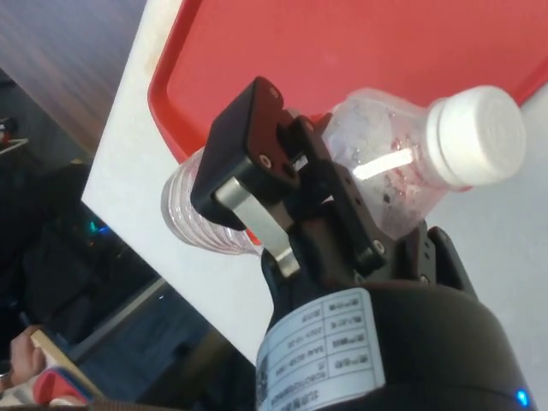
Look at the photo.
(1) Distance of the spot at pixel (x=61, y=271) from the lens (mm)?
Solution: 1468 mm.
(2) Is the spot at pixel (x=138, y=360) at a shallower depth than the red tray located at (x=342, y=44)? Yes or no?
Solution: No.
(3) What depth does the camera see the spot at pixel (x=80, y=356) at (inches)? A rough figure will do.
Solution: 59 in.
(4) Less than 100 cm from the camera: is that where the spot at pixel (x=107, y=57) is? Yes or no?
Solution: Yes.
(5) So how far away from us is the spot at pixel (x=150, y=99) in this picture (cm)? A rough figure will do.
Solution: 52 cm.
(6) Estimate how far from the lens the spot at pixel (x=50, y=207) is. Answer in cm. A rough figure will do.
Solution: 171 cm.
